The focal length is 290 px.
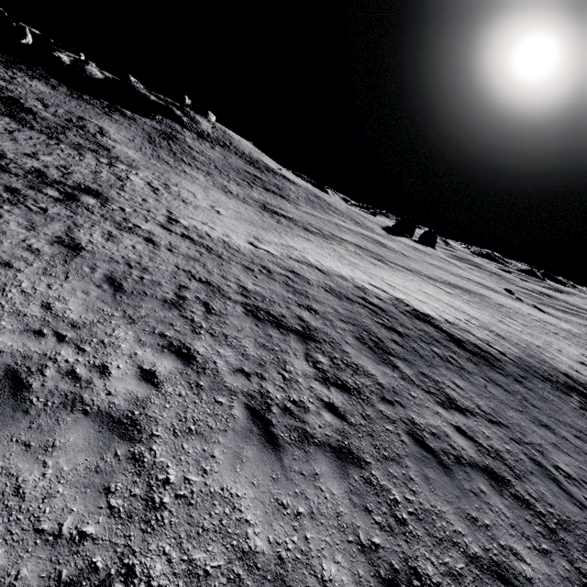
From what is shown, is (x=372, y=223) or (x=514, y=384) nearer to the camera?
(x=514, y=384)

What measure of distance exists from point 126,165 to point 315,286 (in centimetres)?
2207

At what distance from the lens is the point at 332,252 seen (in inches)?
987

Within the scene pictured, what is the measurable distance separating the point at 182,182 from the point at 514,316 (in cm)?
3380

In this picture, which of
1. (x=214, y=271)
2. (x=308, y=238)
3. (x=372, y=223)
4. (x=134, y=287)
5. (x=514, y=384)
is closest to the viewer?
(x=134, y=287)

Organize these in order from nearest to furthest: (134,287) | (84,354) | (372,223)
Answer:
1. (84,354)
2. (134,287)
3. (372,223)

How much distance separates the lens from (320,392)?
7359 mm

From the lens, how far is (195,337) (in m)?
7.40

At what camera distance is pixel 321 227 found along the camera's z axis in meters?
37.8

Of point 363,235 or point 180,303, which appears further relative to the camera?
point 363,235

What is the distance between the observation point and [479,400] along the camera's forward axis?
10.2 meters

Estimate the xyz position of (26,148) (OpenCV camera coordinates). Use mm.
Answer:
(-17379, -9450, 19078)

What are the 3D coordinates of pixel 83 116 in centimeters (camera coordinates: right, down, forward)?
(-2542, -2141, 3559)

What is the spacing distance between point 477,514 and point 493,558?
0.76 m

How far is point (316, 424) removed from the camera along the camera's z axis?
6.34 m

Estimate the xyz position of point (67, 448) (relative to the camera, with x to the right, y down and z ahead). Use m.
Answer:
(-3.19, 2.18, 4.14)

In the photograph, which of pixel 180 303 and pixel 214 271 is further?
pixel 214 271

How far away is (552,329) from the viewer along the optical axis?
27.9 meters

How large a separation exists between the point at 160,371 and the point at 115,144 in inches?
1397

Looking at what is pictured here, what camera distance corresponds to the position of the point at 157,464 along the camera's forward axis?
173 inches

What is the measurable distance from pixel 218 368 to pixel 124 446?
250 cm

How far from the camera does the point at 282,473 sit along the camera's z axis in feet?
16.6

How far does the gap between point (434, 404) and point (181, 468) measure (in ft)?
24.4
